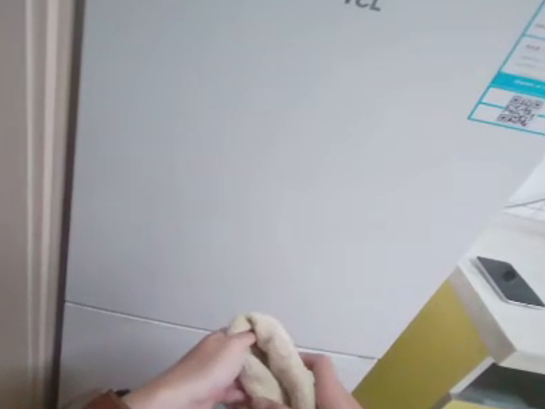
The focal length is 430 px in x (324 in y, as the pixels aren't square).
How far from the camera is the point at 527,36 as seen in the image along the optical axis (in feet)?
1.42

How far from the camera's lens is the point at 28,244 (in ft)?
1.91

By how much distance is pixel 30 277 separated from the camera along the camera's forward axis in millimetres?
623

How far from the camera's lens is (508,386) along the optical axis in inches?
33.33

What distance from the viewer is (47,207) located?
557mm

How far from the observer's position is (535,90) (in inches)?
18.07

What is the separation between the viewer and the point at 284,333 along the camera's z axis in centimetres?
39.3
